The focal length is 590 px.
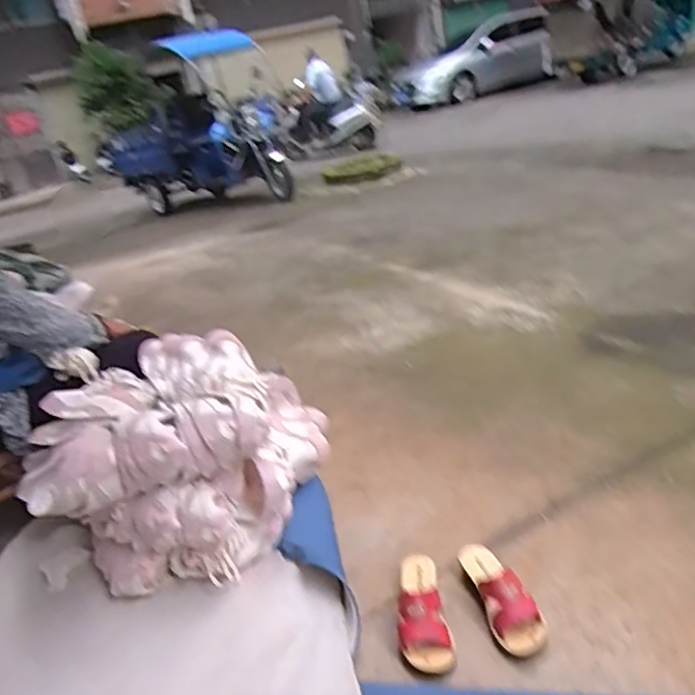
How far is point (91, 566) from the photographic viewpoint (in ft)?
4.08

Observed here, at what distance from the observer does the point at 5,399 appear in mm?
1317

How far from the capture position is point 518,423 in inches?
59.47

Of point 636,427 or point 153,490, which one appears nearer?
point 153,490

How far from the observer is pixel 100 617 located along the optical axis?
3.819 ft

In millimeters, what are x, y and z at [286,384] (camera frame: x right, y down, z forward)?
(-137, 83, 1333)

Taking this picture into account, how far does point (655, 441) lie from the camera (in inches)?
55.71

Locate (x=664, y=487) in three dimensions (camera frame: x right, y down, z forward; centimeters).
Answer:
(69.1, 30.4, 128.3)

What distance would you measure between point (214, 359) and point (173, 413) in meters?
0.20

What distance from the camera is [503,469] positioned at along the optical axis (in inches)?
54.07

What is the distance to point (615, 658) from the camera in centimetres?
93.7

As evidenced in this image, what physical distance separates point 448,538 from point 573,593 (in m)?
0.26

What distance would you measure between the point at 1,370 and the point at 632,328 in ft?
6.18

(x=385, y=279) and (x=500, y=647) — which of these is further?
(x=385, y=279)

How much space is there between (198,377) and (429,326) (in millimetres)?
1171

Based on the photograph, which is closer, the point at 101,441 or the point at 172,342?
the point at 101,441

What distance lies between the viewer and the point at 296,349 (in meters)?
2.27

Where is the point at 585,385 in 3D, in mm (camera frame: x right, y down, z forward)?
(662, 105, 1637)

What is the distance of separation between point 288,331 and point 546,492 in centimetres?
160.5

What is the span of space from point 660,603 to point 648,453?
43.3 cm

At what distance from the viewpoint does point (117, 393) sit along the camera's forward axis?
1.22 meters

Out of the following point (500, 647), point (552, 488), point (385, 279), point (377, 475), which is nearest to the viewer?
point (500, 647)

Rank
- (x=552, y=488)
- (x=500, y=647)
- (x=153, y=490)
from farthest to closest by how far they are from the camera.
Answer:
(x=552, y=488) → (x=153, y=490) → (x=500, y=647)
